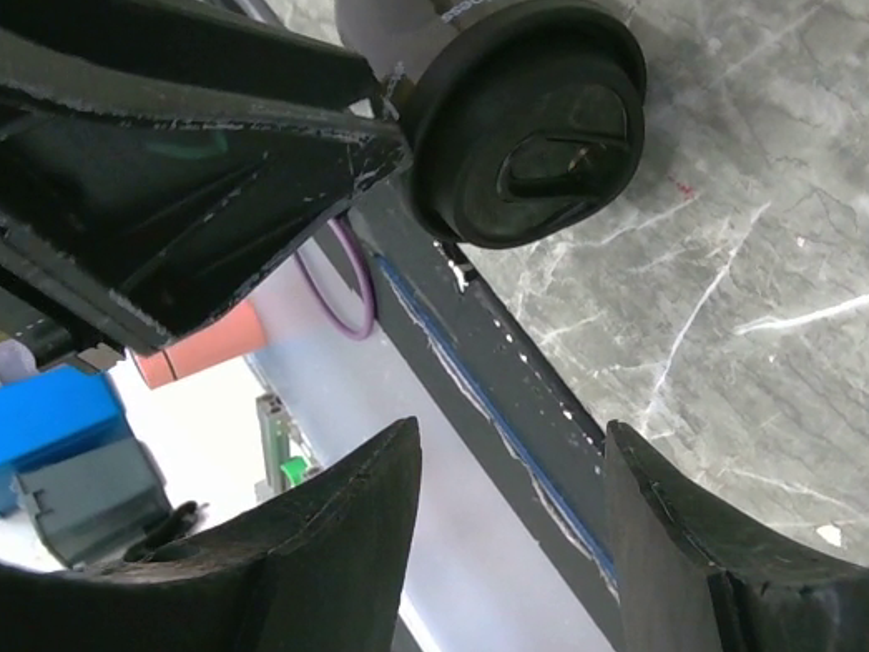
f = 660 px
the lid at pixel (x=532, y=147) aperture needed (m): 0.075
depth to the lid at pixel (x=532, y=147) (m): 0.192
